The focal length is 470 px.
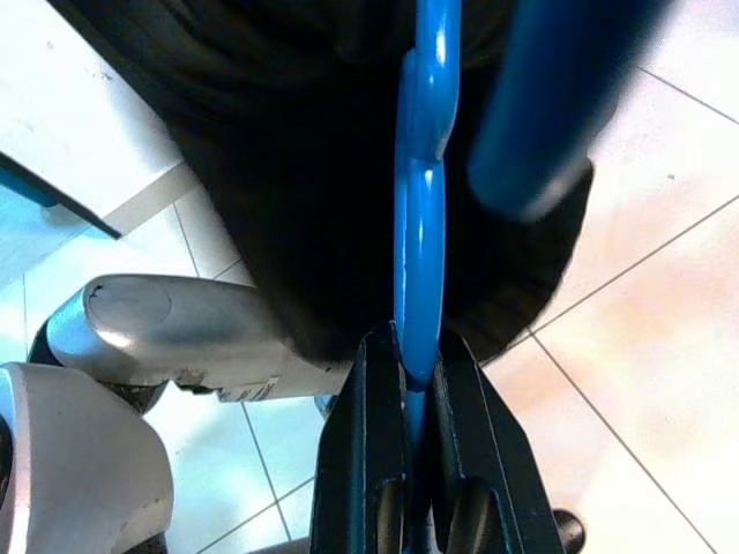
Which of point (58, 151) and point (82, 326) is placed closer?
point (82, 326)

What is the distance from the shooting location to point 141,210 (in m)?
1.12

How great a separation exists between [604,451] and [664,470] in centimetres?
7.4

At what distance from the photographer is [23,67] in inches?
33.15

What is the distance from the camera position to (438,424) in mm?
75

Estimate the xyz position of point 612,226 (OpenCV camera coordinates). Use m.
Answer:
(0.430, -0.074, 0.842)

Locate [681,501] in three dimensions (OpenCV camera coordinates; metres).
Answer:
(0.400, 0.308, 0.606)

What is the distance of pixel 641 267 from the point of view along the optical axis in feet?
2.58

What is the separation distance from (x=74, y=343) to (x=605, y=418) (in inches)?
26.87

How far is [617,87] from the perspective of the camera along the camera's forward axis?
80 millimetres

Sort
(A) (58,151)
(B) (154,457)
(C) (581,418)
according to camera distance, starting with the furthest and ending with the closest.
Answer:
1. (A) (58,151)
2. (C) (581,418)
3. (B) (154,457)

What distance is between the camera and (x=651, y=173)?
86.4cm

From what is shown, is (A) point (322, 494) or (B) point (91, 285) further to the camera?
(B) point (91, 285)

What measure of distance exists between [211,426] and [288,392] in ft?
1.90

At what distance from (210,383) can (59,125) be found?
0.85 metres

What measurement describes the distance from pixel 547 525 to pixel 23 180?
54.77 inches

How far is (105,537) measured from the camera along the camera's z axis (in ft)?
0.68

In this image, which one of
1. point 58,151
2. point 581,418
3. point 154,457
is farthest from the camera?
point 58,151

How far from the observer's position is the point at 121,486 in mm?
224

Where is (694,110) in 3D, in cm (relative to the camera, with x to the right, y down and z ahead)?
(61.2, -30.2, 89.2)

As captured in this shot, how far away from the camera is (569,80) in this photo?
7.8 centimetres

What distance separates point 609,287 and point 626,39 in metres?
0.81

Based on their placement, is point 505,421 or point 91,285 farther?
point 91,285
